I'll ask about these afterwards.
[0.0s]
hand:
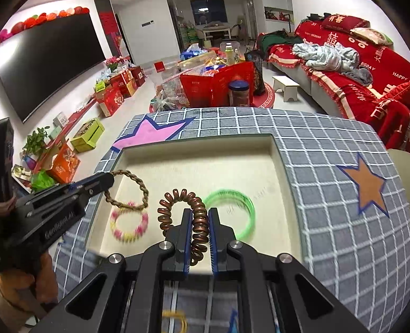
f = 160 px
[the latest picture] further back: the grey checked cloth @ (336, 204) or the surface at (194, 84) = The surface at (194, 84)
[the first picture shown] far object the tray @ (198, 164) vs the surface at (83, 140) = The surface at (83, 140)
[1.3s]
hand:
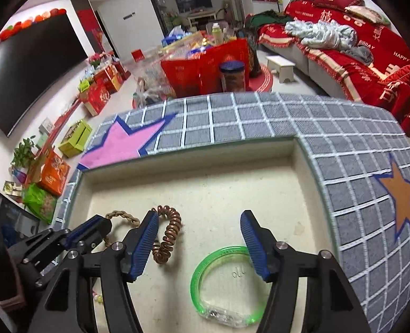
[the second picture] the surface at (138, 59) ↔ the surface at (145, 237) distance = 773 millimeters
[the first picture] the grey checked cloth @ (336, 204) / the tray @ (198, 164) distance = 246 millimeters
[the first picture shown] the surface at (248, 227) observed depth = 194 millimeters
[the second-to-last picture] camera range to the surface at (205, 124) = 372 millimeters
